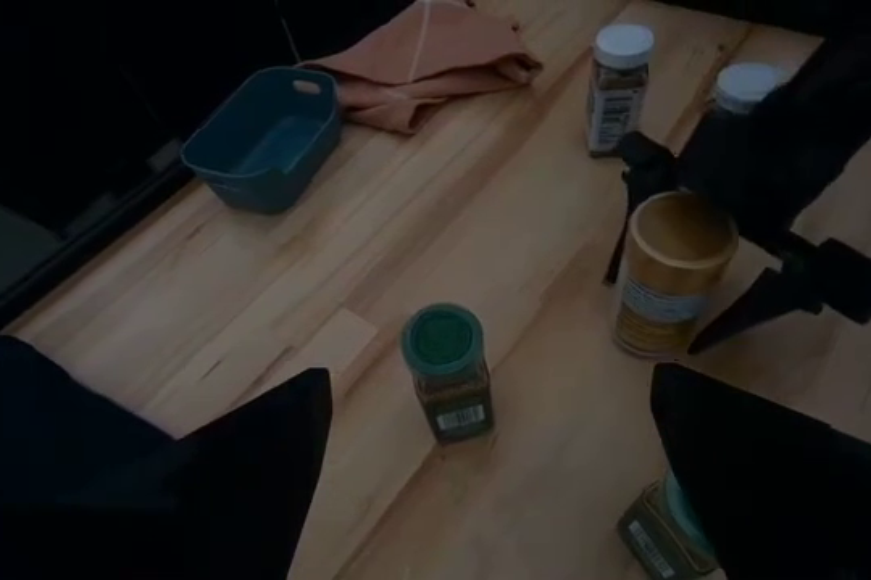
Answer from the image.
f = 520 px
TCP lateral offset to the white-lidded jars @ x=749, y=89 - 199 mm right
Tool tip up/down in camera frame to the white-lidded jars @ x=749, y=89 - up
jaw tips to the white-lidded jars @ x=749, y=89 forward along the approach axis - 290 mm
